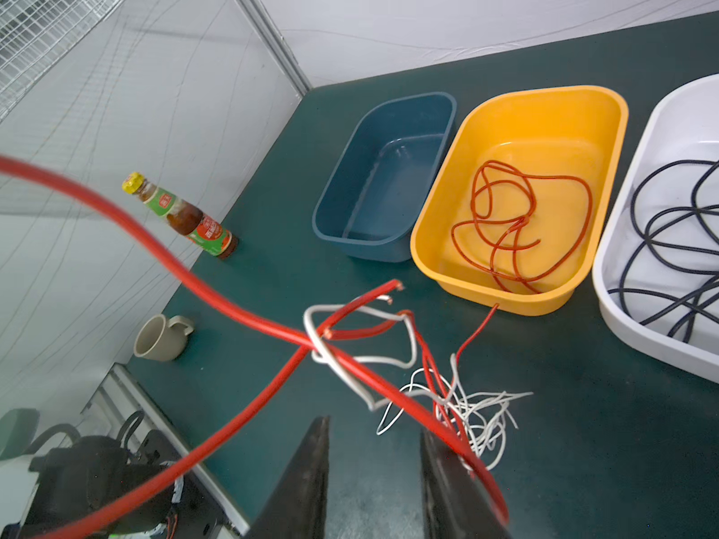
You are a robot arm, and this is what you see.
Figure out the depth difference between the point at x=457, y=95 and the closer point at x=657, y=355
A. 17.1 inches
B. 25.8 inches
C. 11.3 inches
D. 7.5 inches
Answer: C
Going by depth from the camera, is the point at x=489, y=109 the nearer one relative to the point at x=345, y=140?
A. No
B. Yes
Answer: B
Could you tell me how far apart the point at x=538, y=387 and the point at x=489, y=109 really are?
A. 12.3 inches
B. 22.3 inches
C. 6.8 inches
D. 40.4 inches
Answer: A
Camera-to-point at x=717, y=443 range?
A. 2.2 inches
B. 4.2 inches
C. 1.1 inches
D. 8.2 inches
Answer: D
